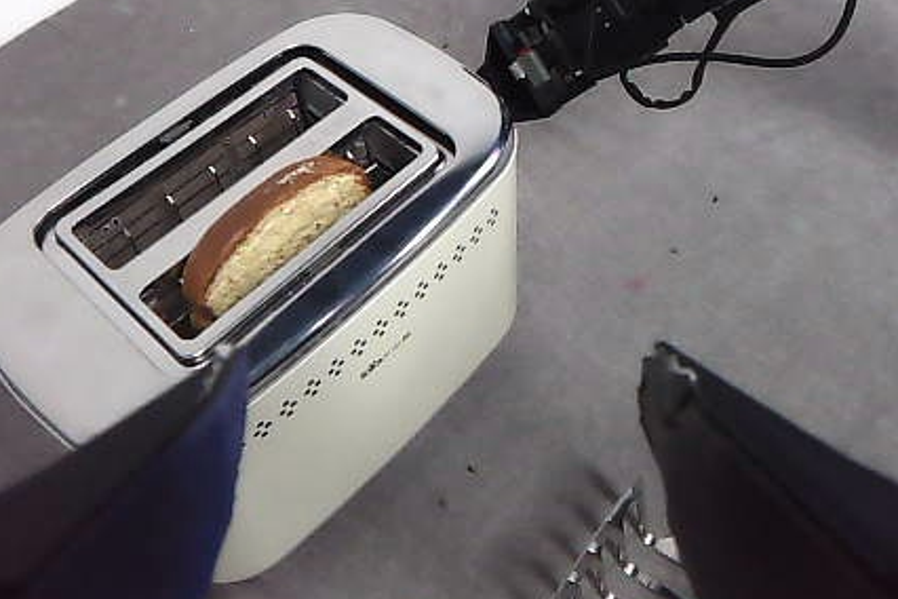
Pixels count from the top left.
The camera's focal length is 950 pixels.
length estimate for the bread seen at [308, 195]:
9.3 cm
